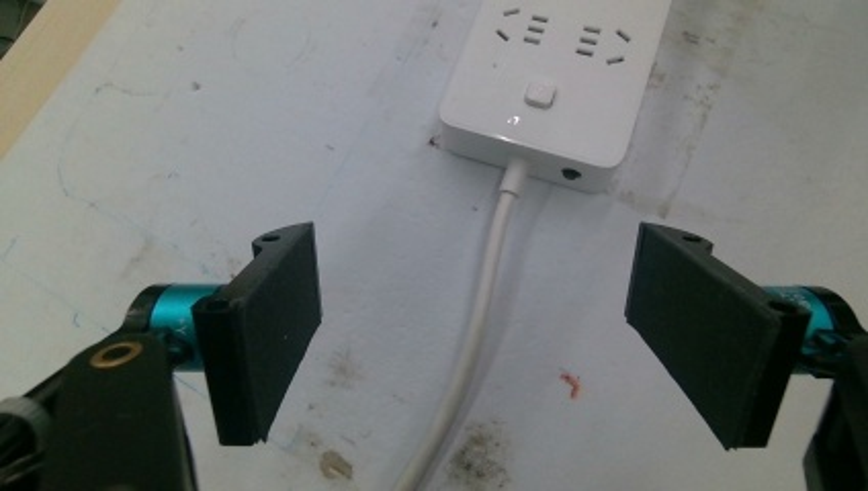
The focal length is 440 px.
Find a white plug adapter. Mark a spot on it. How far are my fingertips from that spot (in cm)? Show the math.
Where the fingertips would meet: at (474, 270), depth ≈ 11.2 cm
White plug adapter: at (541, 103), depth ≈ 19.5 cm
Ahead = object depth - fingertip depth = 19.5 - 11.2 = 8.3 cm
Right of the fingertips ≈ 3.8 cm
Down from the fingertips ≈ -6.9 cm
Straight-line distance = sqrt(ahead^2 + right^2 + down^2) = sqrt(8.3^2 + 3.8^2 + (-6.9)^2) = 11.4 cm
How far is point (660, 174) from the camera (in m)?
0.211
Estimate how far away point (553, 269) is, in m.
0.204
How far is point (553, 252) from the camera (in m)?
0.206
